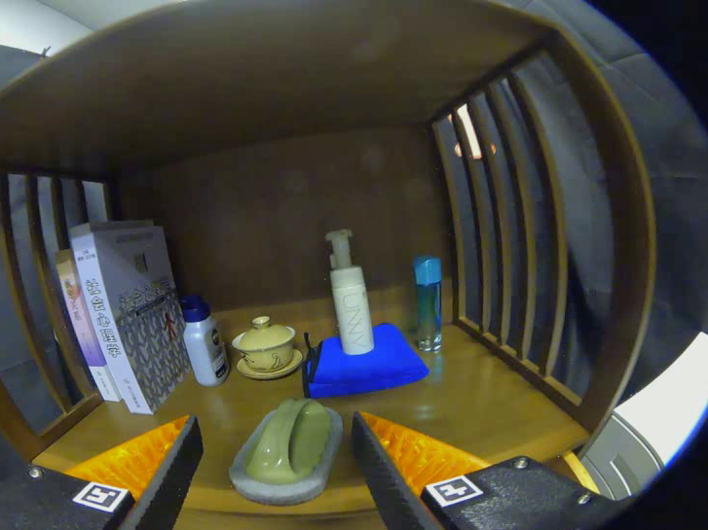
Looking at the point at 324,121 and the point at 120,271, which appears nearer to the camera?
the point at 120,271

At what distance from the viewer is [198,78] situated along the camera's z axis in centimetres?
20.1

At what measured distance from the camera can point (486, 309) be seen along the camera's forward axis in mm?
407

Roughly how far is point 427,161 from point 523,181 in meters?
0.230

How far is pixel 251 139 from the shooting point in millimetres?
415

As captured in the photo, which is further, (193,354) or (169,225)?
(169,225)

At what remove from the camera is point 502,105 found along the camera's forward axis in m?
0.255

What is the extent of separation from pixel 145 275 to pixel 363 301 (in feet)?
0.923

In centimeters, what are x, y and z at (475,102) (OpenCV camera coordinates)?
(15.4, -20.9, 30.1)

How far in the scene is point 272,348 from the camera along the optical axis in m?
0.357

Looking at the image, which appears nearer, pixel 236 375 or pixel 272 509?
pixel 272 509

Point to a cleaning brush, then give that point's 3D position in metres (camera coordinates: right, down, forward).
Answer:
(285,456), at (-0.038, 0.150, 0.177)

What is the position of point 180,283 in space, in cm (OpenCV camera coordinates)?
(-27.6, 3.2, 45.8)

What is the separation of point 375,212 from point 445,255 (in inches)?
5.41

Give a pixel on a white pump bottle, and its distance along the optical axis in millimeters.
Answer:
[350,296], 405 millimeters

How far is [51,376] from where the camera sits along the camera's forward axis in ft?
0.694

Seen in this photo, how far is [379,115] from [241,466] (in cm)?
47.7

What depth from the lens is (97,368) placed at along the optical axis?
0.281 meters

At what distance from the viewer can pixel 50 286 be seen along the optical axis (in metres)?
0.242

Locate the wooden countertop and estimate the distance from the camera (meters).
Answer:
(486, 399), 0.285 meters
